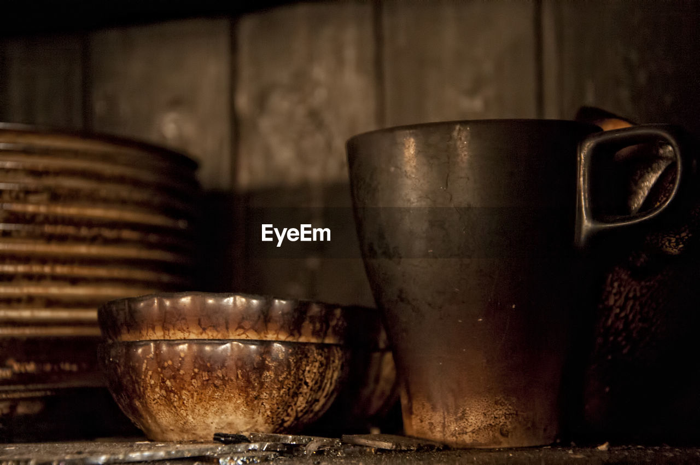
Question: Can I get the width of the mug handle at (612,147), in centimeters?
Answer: 3.5 centimeters.

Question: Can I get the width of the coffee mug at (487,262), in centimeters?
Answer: 7.4 centimeters.

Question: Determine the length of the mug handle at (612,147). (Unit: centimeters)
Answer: 5.1 centimeters.

